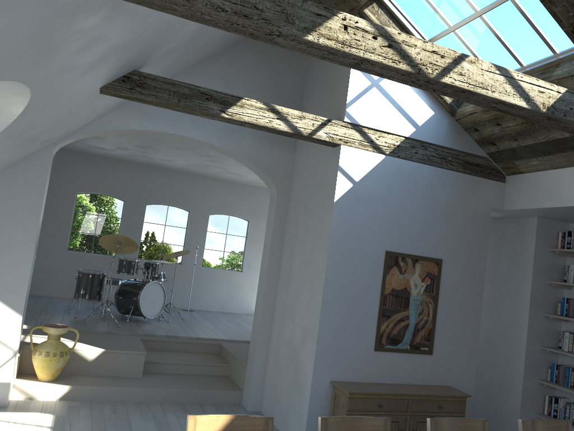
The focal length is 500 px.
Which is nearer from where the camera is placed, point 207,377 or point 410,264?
point 410,264

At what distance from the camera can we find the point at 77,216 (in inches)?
401

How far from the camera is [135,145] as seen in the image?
8.57 metres

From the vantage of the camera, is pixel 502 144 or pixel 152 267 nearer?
pixel 502 144

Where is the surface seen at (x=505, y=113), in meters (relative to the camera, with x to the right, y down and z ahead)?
(1.58, -0.73, 3.58)

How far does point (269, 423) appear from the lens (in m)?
2.66

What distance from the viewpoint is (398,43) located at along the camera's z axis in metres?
3.06

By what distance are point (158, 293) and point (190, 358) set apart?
1892mm

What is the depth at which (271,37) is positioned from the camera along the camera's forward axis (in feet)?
9.39

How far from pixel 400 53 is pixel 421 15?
240 centimetres

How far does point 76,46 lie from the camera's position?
306cm

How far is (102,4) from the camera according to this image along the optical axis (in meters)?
2.71

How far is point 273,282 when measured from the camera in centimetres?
613

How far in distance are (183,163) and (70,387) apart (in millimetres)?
5141

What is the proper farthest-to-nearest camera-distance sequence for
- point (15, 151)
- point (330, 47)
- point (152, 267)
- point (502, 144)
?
point (152, 267)
point (502, 144)
point (15, 151)
point (330, 47)

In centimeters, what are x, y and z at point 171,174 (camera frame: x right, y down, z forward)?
(-252, -90, 1082)

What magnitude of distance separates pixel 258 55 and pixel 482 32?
2.63 metres

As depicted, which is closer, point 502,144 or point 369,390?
point 369,390

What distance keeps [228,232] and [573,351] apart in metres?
7.37

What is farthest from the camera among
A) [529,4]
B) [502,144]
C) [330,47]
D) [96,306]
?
[96,306]

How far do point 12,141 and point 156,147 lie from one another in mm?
4265

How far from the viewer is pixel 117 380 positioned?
5.96 metres

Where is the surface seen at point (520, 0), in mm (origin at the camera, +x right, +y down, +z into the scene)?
(2012, -1848, 4285)
